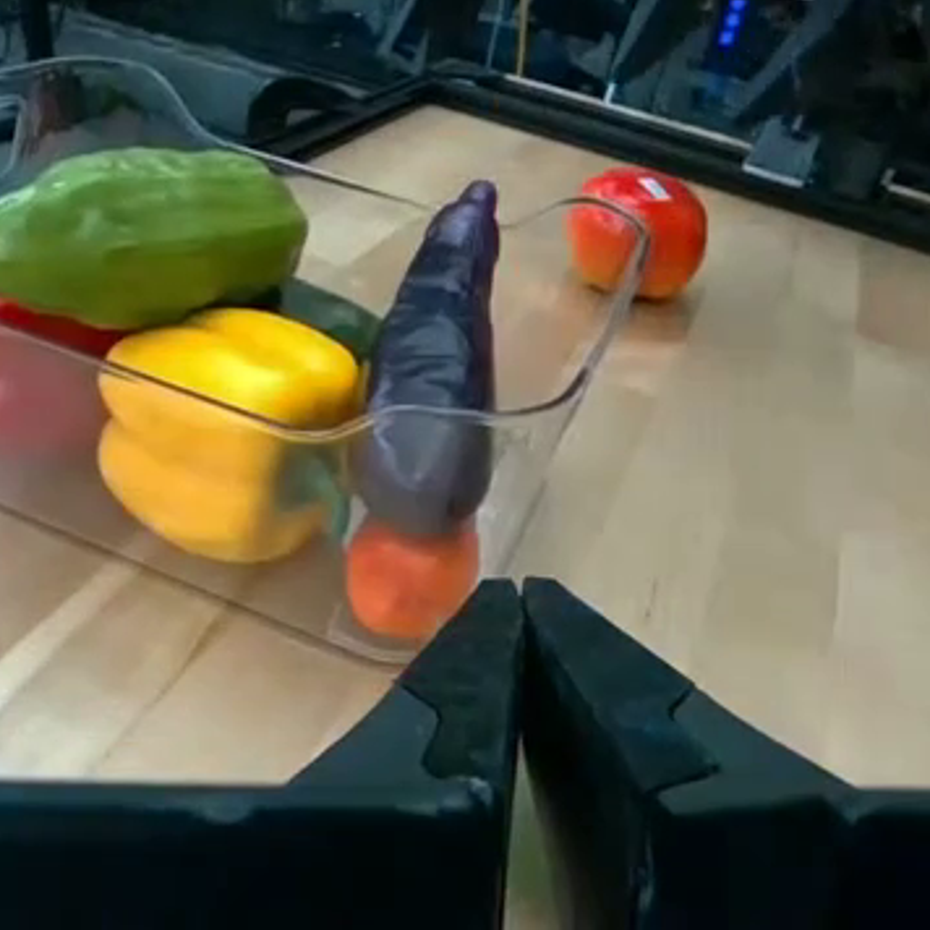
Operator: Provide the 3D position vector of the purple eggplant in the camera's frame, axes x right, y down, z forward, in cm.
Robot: (-0.6, -0.1, 22.3)
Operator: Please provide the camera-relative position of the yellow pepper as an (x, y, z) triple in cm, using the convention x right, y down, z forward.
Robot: (-7.0, -0.2, 23.9)
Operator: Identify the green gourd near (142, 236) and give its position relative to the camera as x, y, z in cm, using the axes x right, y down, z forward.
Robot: (-8.4, -6.5, 23.5)
